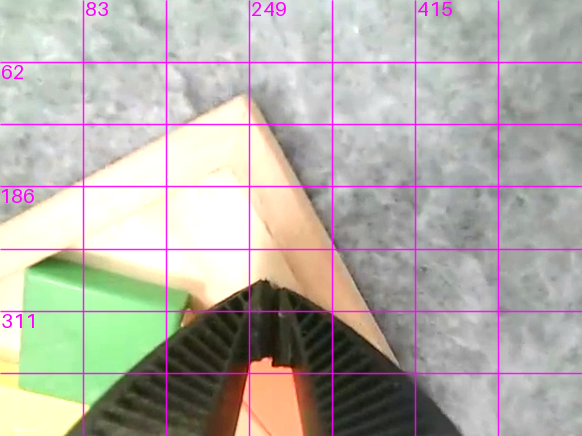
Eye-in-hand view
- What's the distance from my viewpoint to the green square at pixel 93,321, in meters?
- 0.117 m.
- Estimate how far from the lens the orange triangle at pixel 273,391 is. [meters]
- 0.123 m.
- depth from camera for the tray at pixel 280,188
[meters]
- 0.105 m.
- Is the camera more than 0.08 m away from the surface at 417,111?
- Yes.
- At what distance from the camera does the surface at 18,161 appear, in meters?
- 0.113 m.
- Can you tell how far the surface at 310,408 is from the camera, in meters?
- 0.094 m.
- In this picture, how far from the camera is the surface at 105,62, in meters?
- 0.104 m.
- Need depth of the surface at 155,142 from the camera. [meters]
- 0.103 m.
